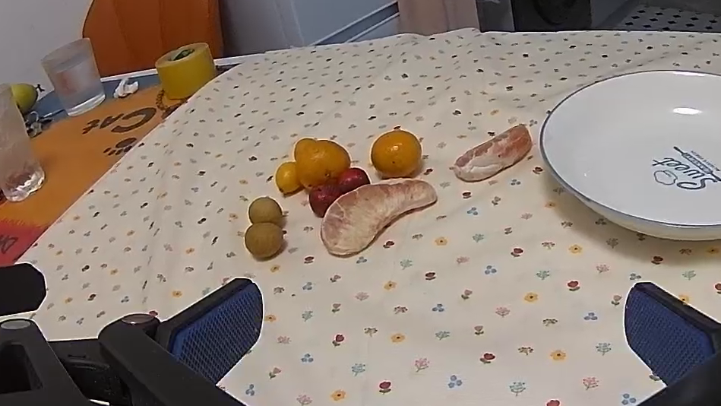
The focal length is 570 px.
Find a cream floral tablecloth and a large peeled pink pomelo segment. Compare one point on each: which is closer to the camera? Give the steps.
Cream floral tablecloth: pixel (463, 332), depth ≈ 31.1 cm
Large peeled pink pomelo segment: pixel (376, 214), depth ≈ 40.0 cm
Comparison: 31.1 < 40.0
Answer: cream floral tablecloth
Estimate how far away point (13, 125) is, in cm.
52.0
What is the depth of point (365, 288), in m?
0.35
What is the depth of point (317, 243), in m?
0.40
